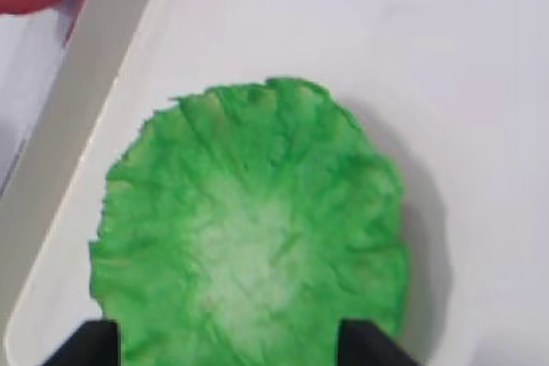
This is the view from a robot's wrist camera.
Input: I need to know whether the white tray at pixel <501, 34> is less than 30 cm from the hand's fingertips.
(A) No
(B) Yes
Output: (B) Yes
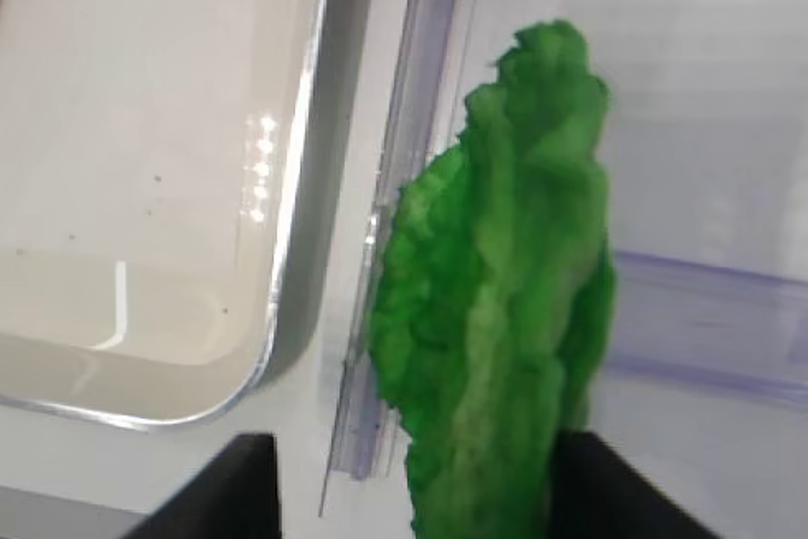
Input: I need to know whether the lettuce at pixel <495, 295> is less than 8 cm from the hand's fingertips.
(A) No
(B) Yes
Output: (B) Yes
